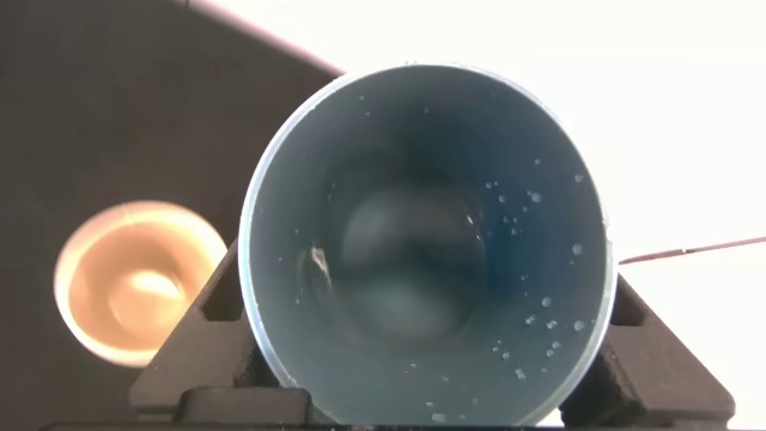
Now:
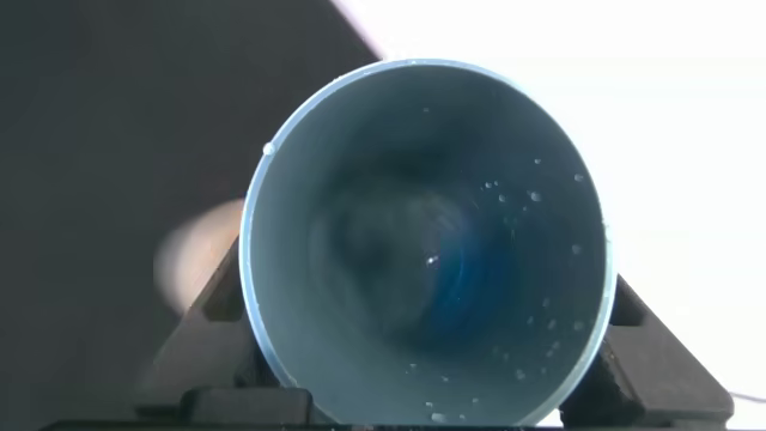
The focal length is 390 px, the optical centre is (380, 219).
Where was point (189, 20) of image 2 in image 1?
[36, 66]
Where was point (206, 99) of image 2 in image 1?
[82, 136]
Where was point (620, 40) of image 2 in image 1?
out of view
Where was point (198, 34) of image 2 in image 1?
[50, 76]
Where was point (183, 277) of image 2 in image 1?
[113, 313]
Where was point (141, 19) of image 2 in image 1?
out of view
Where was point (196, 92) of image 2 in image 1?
[69, 132]
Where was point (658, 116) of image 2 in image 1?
out of view
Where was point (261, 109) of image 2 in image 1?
[147, 126]
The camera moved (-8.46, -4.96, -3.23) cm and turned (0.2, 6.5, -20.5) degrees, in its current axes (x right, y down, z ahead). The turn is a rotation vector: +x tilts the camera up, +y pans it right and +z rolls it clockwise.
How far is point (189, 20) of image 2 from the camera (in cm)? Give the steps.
In image 1: (36, 66)
Lens distortion: small
Corrected for the turn = (36, 66) rotated by (-0.2, -6.5, 20.5) degrees = (38, -79)
Parallax in x = 38 − 189 = -151 px
Pixels from centre = 38 − 380 = -342 px
Depth = (focal length × move right − pixels from centre × move ahead) / parallax = (390 × (-8.46) − (-342) × (-3.23)) / (-151) = (-3299.4 − 1104.66) / (-151) = -4404.06 / (-151) = 29.2 cm
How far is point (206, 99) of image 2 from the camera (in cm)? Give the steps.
In image 1: (82, 136)
Lens distortion: small
Corrected for the turn = (82, 136) rotated by (-0.2, -6.5, 20.5) degrees = (61, 13)
Parallax in x = 61 − 206 = -145 px
Pixels from centre = 61 − 380 = -319 px
Depth = (focal length × move right − pixels from centre × move ahead) / parallax = (390 × (-8.46) − (-319) × (-3.23)) / (-145) = (-3299.4 − 1030.37) / (-145) = -4329.77 / (-145) = 29.9 cm
